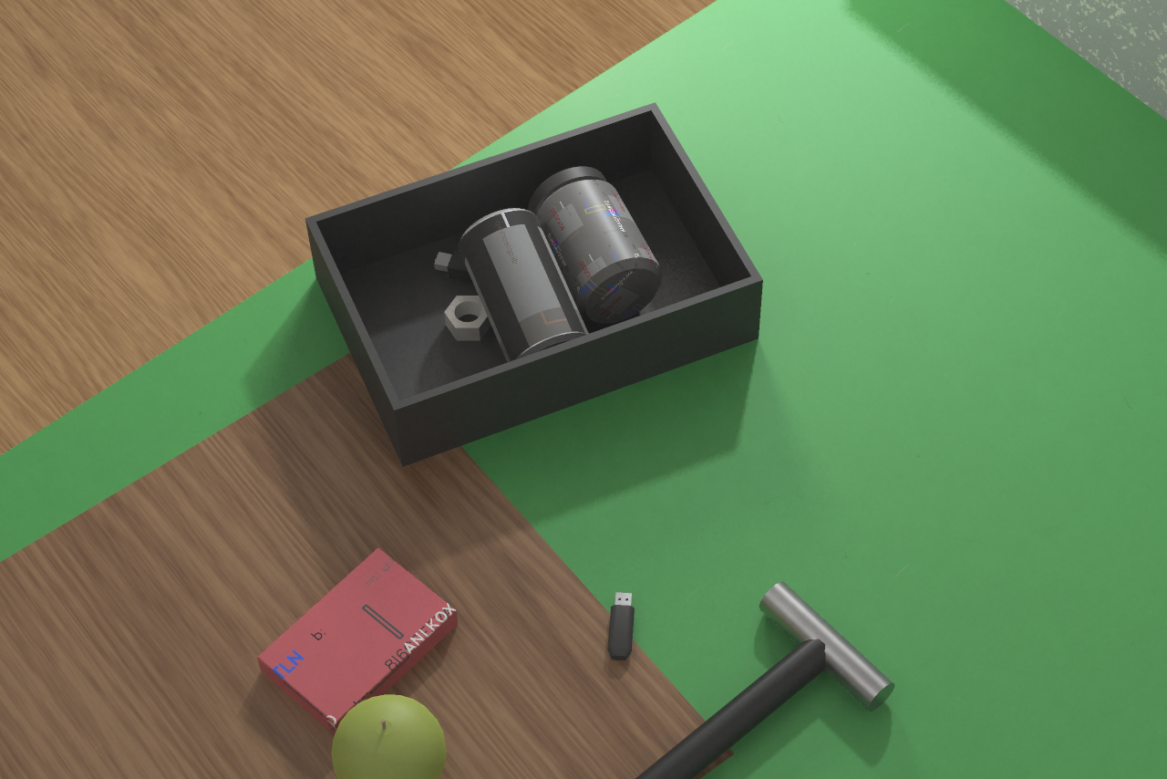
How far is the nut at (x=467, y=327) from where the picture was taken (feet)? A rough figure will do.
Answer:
6
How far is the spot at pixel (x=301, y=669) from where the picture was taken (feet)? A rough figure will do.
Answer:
5
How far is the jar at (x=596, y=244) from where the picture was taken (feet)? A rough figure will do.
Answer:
6
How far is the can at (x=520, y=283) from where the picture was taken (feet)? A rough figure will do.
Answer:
6
